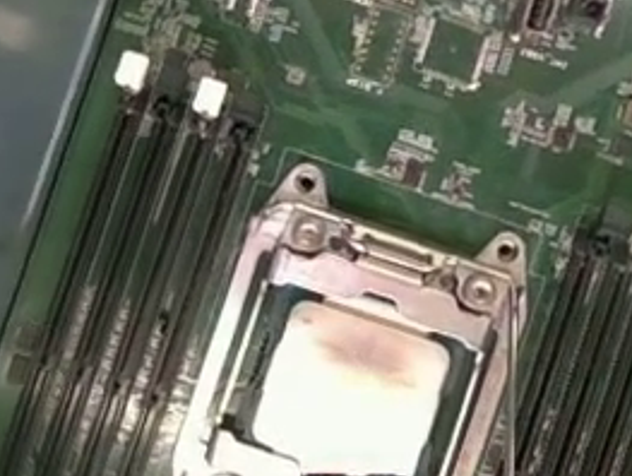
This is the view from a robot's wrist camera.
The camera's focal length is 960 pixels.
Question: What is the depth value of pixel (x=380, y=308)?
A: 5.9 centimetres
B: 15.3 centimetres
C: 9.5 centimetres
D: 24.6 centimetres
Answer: D: 24.6 centimetres

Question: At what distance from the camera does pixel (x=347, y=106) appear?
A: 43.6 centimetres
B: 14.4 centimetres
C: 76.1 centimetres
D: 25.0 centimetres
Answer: D: 25.0 centimetres

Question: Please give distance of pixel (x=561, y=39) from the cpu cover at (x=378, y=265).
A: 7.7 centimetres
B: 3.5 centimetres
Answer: A: 7.7 centimetres

